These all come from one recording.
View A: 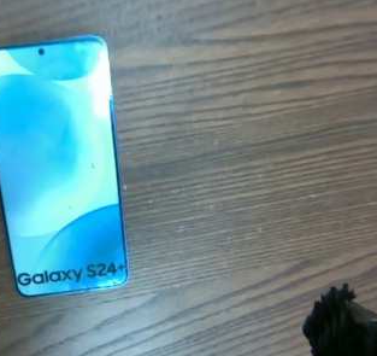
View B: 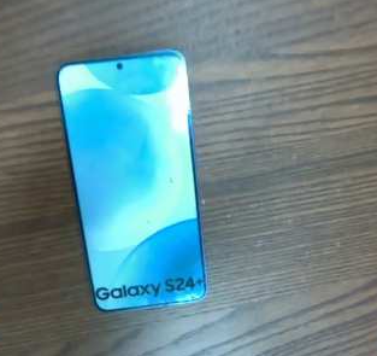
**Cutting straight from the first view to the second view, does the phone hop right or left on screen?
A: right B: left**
A

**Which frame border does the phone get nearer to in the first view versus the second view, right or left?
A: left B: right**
A

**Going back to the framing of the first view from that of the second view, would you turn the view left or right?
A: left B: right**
B

